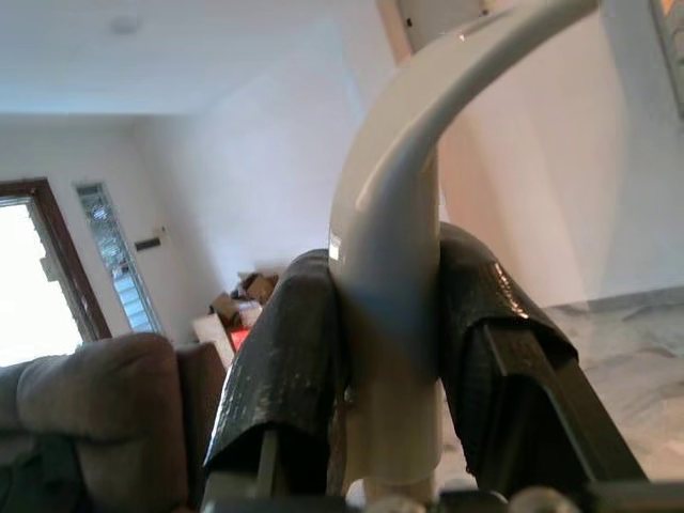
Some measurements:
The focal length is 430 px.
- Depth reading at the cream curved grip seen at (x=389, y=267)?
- 7.1cm from the camera.
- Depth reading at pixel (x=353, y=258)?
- 7.3cm from the camera.
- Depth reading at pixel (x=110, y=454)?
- 89.5cm from the camera.
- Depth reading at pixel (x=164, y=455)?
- 89.3cm from the camera.
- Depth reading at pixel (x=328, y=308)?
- 7.1cm from the camera.
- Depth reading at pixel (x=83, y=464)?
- 91.7cm from the camera.
